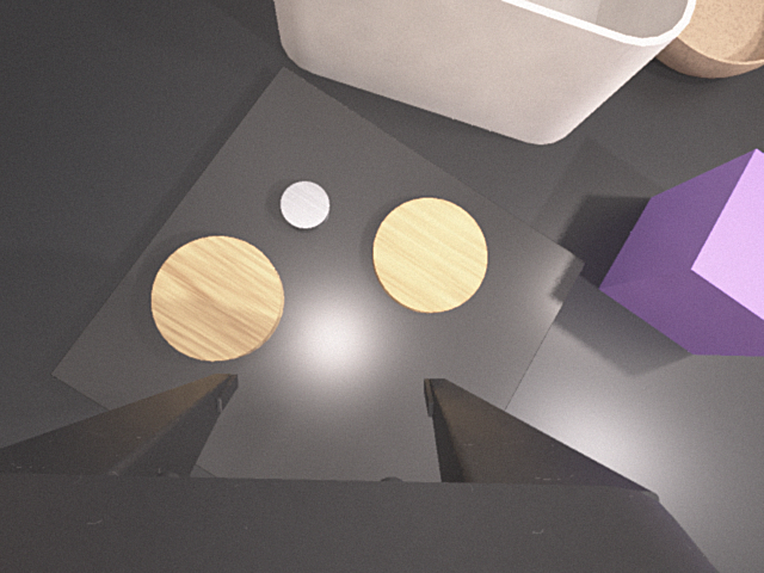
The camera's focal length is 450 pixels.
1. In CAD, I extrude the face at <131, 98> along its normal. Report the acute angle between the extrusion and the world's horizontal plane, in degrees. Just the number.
90
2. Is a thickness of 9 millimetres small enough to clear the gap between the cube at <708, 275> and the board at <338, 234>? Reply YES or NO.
YES
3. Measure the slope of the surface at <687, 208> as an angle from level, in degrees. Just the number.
90
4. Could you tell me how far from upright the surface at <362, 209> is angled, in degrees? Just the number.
90
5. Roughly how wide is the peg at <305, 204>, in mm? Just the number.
20
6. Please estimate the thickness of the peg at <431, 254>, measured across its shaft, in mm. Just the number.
50
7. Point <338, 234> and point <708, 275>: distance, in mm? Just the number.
143
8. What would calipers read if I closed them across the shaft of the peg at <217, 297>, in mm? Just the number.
49
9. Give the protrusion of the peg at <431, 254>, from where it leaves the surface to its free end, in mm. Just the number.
7
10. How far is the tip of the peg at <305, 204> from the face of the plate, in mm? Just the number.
8
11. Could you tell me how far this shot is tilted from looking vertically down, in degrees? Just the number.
10
